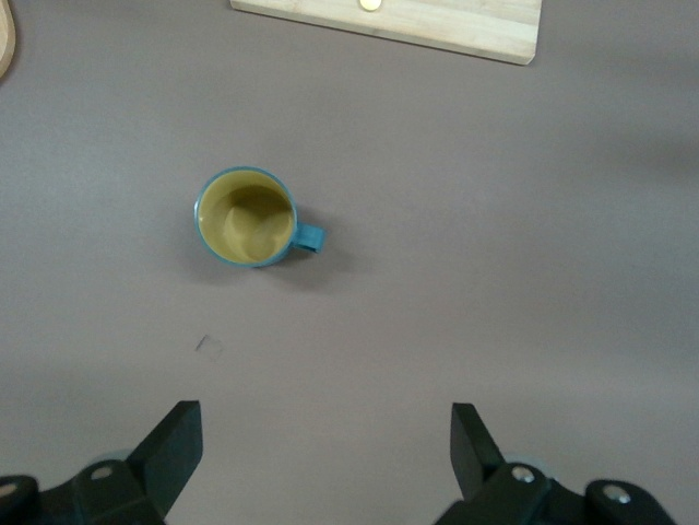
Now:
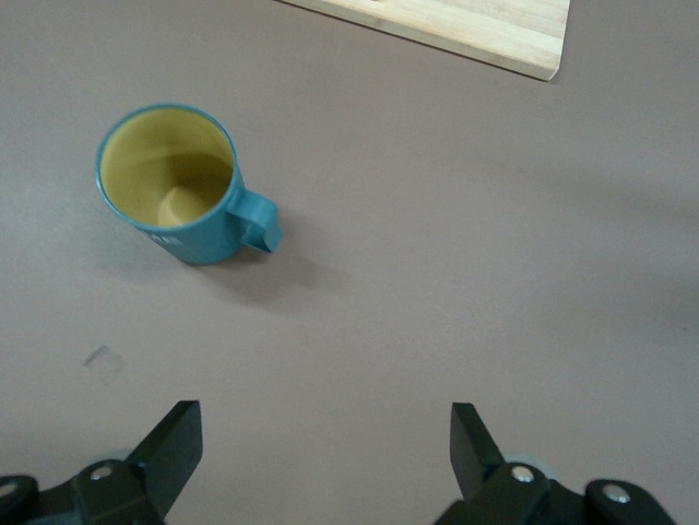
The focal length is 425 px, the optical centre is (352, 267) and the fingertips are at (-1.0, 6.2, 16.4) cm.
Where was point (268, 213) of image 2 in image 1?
[320, 237]
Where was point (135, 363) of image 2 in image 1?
[231, 345]
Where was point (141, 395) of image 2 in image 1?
[239, 367]
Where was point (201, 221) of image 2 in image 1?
[275, 255]
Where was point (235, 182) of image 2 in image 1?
[296, 221]
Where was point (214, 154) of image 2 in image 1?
[264, 186]
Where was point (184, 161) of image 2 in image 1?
[241, 190]
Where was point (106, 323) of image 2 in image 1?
[204, 318]
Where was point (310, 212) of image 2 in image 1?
[340, 211]
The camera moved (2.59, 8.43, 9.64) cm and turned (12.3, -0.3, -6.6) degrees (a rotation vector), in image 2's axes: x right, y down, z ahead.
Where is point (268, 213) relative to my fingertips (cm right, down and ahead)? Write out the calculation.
Match in image 1: (320, 237)
Lens distortion: small
With the camera's turn undone = (320, 237) rotated by (-12.3, 0.3, 6.6) degrees = (320, 325)
Disparity in y = 325 − 213 = 112 px
Pixels from centre = 325 − 267 = 58 px
Depth = (focal length × move down − pixels from centre × move ahead) ÷ disparity = (425 × 8.43 − 58 × 9.64) ÷ 112 = (3582.75 − 559.12) ÷ 112 = 3023.63 ÷ 112 = 27.0 cm
Right of the camera = (x − centre x) × depth ÷ focal length = (268 − 352) × 27.0 ÷ 425 = -5.3 cm
Down from the camera = (y − centre y) × depth ÷ focal length = (213 − 267) × 27.0 ÷ 425 = -3.4 cm
From the fingertips = (right, down, depth) − fingertips = (-5.3, -3.4, 27.0) − (-1.0, 6.2, 16.4) = (-4.3, -9.6, 10.6) cm
Between the fingers? no
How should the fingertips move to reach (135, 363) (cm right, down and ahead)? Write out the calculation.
Match in image 1: (231, 345)
Lens distortion: small
With the camera's turn undone = (231, 345) rotated by (-12.3, 0.3, 6.6) degrees = (212, 429)
Disparity in x = 212 − 135 = 77 px
Pixels from centre = 212 − 352 = -140 px
Depth = (focal length × move right − pixels from centre × move ahead) ÷ disparity = (425 × 2.59 − (-140) × 9.64) ÷ 77 = (1100.75 − (-1349.6)) ÷ 77 = 2450.35 ÷ 77 = 31.8 cm
Right of the camera ≈ -16.4 cm
Down from the camera ≈ 7.3 cm
From the fingertips = (right, down, depth) − fingertips = (-16.4, 7.3, 31.8) − (-1.0, 6.2, 16.4) = (-15.4, 1.1, 15.4) cm
Between the fingers? no
